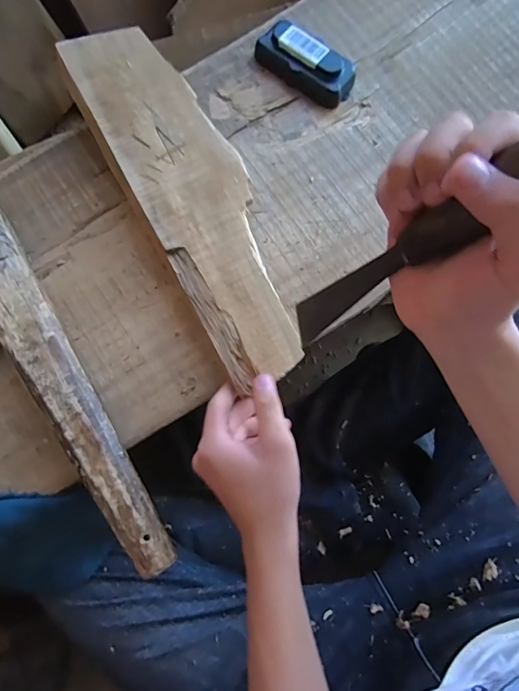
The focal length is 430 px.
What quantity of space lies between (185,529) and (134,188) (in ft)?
1.232

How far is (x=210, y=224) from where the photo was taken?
1.273ft

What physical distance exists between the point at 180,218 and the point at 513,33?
431 millimetres

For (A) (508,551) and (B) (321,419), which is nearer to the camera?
(A) (508,551)

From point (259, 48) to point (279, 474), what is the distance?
435 millimetres

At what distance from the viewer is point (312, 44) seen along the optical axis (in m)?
0.441

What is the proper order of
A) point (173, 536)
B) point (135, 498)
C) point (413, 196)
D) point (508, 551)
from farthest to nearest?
point (173, 536) → point (508, 551) → point (135, 498) → point (413, 196)

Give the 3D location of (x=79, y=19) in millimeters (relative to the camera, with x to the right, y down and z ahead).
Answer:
(-246, -446, 590)

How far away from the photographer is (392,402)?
579 millimetres

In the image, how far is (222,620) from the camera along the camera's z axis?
1.390 ft

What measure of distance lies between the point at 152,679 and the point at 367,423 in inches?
14.58

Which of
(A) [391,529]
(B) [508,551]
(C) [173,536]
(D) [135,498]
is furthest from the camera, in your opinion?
(A) [391,529]

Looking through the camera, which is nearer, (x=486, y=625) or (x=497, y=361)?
(x=497, y=361)

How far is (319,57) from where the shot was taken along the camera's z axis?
17.25 inches

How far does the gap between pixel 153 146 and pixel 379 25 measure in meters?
0.298

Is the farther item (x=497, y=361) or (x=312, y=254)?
(x=312, y=254)

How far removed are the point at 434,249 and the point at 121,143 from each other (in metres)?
0.299

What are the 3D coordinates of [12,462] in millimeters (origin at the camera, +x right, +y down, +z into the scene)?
(-218, 103, 382)

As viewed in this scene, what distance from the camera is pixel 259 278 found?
38.6cm

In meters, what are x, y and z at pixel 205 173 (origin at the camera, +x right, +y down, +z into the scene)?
(-0.050, -0.159, 0.398)

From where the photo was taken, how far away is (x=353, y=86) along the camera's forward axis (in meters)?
0.463

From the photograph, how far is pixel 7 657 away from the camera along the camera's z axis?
0.492m

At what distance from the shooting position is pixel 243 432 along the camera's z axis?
0.385m
